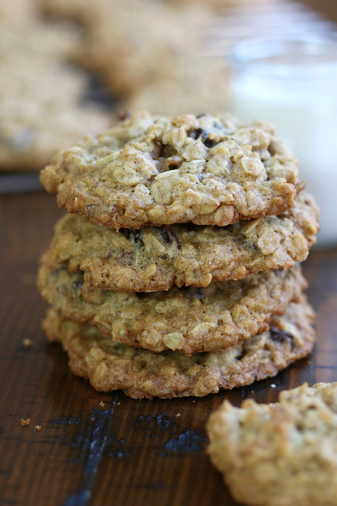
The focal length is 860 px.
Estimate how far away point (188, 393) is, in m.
0.25
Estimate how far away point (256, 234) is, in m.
0.24
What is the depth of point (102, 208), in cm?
23.8
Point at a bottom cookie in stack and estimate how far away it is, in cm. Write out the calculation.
Pixel: (177, 365)
Endpoints: (69, 362), (310, 351)
Apparent span = sqrt((310 - 69)**2 + (362 - 351)**2) = 241 px
Physical span ~ 7.1 cm
Depth = focal length * physical span / apparent span = 860 * 7.1 / 241 = 25.3 cm
